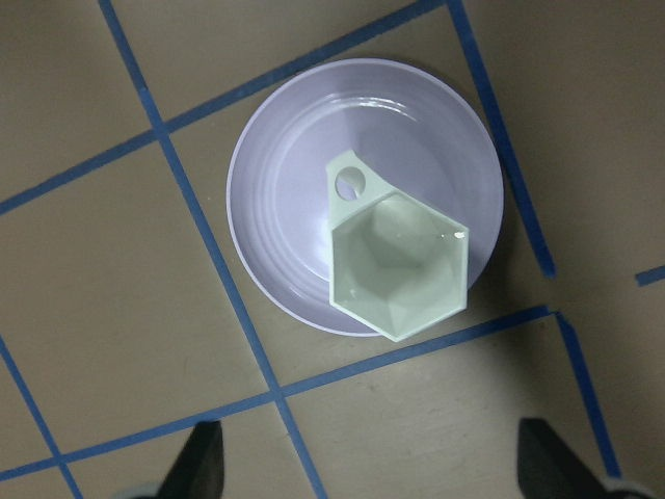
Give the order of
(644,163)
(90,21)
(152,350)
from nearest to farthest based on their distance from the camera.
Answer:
(644,163) < (90,21) < (152,350)

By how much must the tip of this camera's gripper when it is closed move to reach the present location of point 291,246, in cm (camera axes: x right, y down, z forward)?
(-4.8, -6.0, 21.8)

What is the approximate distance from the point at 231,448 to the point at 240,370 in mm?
78

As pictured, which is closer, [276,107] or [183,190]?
[276,107]

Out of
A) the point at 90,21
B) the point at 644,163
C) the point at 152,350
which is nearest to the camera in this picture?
the point at 644,163

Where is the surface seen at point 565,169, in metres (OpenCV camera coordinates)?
(0.163, -0.056, 0.341)

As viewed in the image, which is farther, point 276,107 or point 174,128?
point 174,128

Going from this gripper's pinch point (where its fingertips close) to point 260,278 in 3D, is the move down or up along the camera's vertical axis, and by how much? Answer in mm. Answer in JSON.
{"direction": "up", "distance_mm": 36}

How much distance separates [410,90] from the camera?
334 mm

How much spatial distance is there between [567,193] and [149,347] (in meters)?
0.364

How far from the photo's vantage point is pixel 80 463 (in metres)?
0.464

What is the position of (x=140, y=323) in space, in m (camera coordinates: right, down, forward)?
(-0.172, 0.066, 0.421)

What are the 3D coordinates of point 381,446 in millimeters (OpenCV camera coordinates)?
(38, 169, 411)

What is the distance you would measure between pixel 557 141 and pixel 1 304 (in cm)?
49.0

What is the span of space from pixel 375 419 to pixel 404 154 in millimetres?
221

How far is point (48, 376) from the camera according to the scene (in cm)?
44.8

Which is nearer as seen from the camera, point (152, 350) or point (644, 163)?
point (644, 163)

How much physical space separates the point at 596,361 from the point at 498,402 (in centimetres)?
8.1

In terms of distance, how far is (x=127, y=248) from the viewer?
1.338 ft

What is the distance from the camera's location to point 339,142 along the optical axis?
1.173 ft

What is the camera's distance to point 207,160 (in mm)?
381

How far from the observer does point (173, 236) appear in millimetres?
399

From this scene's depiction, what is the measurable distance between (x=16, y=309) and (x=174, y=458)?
200 mm

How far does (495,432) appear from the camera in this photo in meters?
0.392

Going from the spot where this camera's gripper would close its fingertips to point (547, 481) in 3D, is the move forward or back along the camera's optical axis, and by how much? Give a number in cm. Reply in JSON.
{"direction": "back", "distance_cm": 3.6}

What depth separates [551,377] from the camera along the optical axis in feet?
1.231

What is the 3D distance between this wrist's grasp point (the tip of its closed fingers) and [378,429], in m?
0.266
